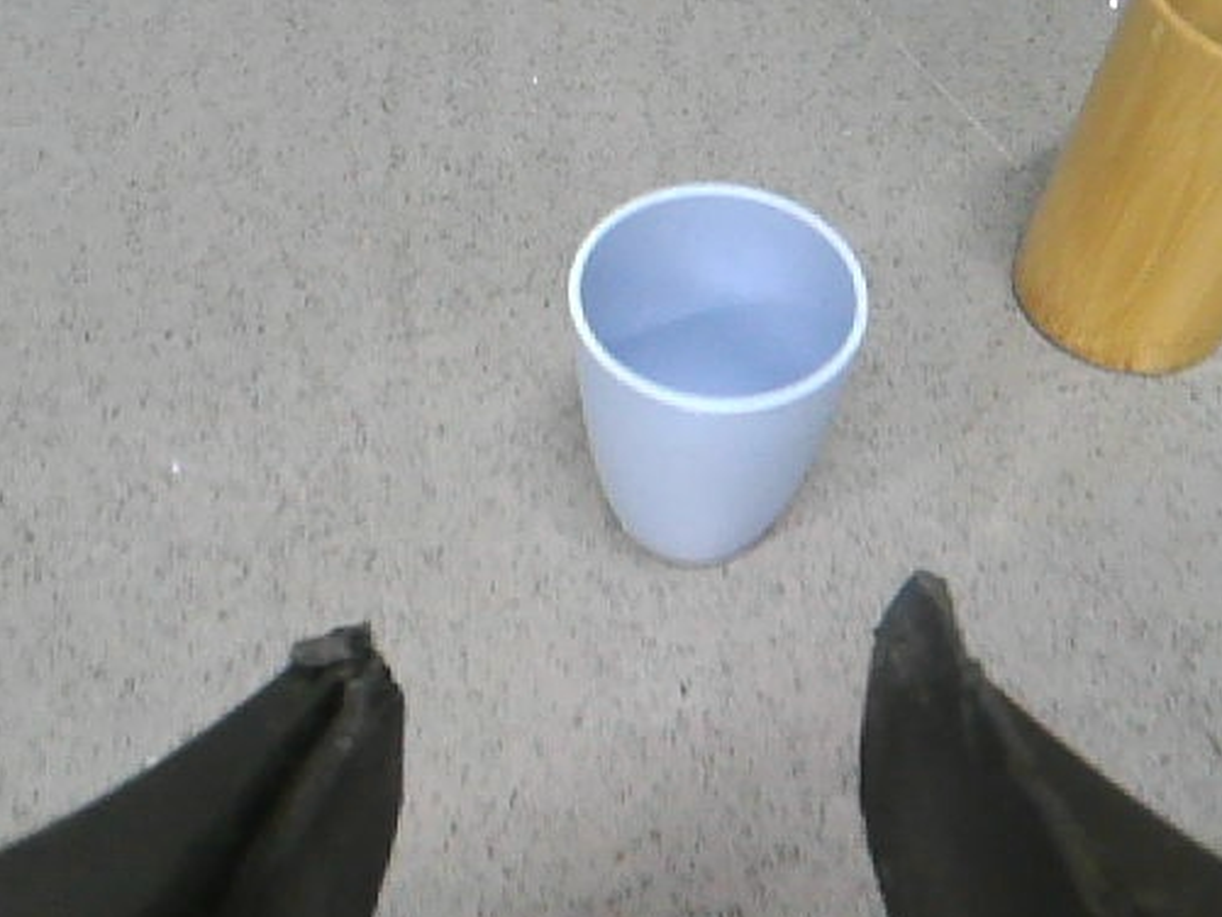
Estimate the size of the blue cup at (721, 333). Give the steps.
Actual span ≈ 11.0 cm
Edge pixels: (703, 183), (747, 543)
Span in the image = sqrt((747 - 703)^2 + (543 - 183)^2) = 363 px
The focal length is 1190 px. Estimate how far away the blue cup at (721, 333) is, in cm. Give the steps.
Distance from the camera = focal length * actual span / span in the image = 1190 * 11.0 / 363 = 36.1 cm
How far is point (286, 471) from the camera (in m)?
0.400
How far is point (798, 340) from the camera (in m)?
0.348
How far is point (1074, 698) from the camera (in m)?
0.364
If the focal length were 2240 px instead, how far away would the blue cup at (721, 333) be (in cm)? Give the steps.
Distance from the camera = focal length * actual span / span in the image = 2240 * 11.0 / 363 = 67.9 cm
